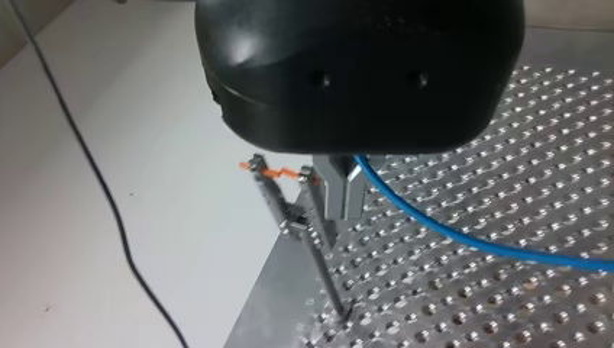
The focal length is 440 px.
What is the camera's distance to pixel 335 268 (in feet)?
1.12

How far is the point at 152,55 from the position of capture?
1933mm

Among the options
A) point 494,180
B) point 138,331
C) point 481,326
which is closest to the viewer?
point 481,326

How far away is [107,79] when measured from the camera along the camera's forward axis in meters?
1.90

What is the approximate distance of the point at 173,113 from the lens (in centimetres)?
166.6

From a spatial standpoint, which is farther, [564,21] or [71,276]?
[71,276]

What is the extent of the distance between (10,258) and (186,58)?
995 millimetres

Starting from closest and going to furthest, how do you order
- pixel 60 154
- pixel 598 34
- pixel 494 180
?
pixel 494 180 → pixel 598 34 → pixel 60 154

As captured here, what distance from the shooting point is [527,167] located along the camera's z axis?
36.2cm

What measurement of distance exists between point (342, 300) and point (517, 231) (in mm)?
140

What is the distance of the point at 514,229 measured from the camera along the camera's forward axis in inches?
13.02

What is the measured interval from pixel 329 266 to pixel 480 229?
0.388 ft

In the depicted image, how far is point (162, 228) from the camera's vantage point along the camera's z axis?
1.34 meters

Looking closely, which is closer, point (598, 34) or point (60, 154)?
point (598, 34)

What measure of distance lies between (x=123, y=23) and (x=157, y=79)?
571 mm

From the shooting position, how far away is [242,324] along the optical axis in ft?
1.08

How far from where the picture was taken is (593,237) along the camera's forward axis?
0.31 meters

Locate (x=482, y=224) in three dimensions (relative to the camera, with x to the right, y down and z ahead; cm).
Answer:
(13.2, 2.8, 34.0)

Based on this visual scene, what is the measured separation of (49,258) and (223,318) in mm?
616

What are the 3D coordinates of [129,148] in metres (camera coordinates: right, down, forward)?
(-0.659, -0.141, 1.595)

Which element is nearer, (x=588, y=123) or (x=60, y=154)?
(x=588, y=123)

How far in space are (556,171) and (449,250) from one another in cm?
11.3

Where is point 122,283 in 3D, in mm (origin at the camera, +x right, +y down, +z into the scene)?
(-531, 268, 1236)
